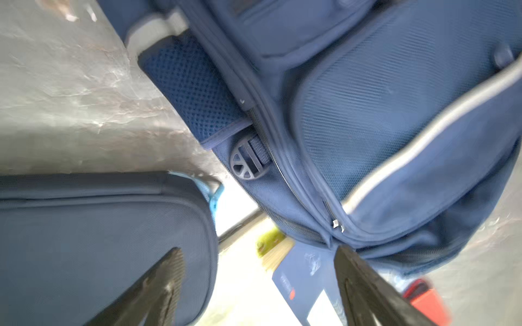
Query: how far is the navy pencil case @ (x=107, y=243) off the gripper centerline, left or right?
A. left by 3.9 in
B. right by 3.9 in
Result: A
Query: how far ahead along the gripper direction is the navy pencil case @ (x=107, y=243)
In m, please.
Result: 0.020 m
